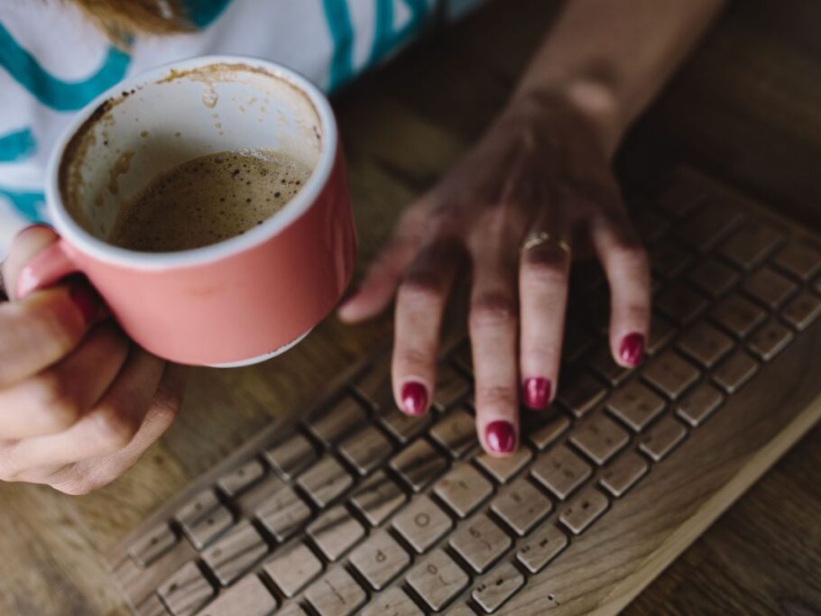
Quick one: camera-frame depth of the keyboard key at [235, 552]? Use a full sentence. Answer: Looking through the camera, the keyboard key at [235, 552] is about 15.3 in away.
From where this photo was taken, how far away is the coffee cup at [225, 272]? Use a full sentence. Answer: Looking through the camera, the coffee cup at [225, 272] is about 11.7 in away.
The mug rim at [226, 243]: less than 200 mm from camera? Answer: nope
